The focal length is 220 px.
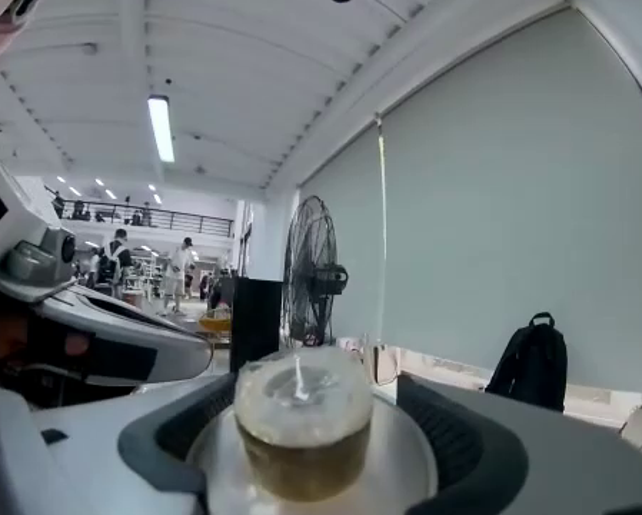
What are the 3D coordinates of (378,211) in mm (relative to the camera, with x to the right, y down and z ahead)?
(435, -357, 1597)

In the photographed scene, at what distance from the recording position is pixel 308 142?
2.29m

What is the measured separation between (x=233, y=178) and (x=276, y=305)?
2656 millimetres

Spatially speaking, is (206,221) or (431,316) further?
(206,221)

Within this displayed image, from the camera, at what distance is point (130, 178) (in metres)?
2.69

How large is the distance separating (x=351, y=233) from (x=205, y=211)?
4.36 metres

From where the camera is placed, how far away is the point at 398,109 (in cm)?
149.1

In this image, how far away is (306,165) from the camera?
8.384 ft

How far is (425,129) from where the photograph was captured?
126.0 cm

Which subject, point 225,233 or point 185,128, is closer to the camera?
point 185,128

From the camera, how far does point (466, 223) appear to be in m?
0.99

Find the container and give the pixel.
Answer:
(302,424)

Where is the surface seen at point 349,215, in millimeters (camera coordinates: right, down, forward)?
(256, -379, 1903)

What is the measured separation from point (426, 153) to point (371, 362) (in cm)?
137.4

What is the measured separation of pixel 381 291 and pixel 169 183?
346.0 centimetres

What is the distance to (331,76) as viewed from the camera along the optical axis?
1595mm

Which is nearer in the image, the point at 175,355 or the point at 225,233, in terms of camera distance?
the point at 175,355

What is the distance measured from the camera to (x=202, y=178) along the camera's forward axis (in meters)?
3.16
